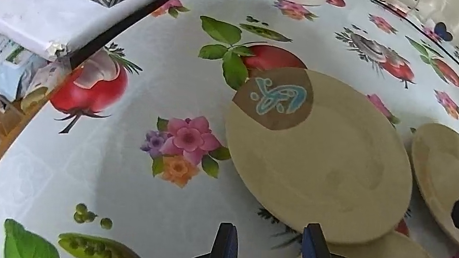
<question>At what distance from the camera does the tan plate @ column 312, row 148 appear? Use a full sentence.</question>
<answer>The z-distance from the camera to the tan plate @ column 312, row 148 is 0.210m.</answer>
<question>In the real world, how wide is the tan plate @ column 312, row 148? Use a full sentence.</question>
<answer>The tan plate @ column 312, row 148 measures 0.145m across.</answer>
